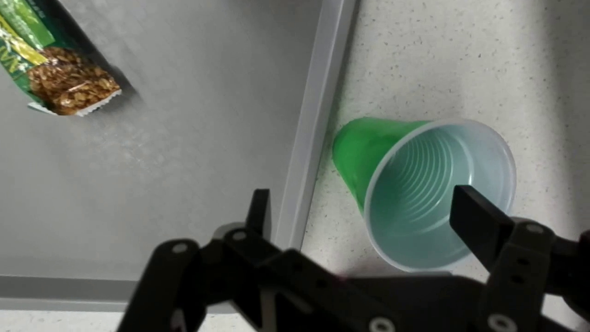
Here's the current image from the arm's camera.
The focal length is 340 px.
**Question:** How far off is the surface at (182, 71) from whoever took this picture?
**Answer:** approx. 247 millimeters

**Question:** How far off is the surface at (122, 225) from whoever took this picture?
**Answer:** approx. 271 millimeters

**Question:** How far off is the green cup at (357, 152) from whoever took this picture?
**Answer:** approx. 224 millimeters

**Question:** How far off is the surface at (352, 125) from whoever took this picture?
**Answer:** approx. 270 millimeters

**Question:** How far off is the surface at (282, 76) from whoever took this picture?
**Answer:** approx. 262 millimeters

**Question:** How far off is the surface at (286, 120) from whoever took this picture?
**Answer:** approx. 273 millimeters

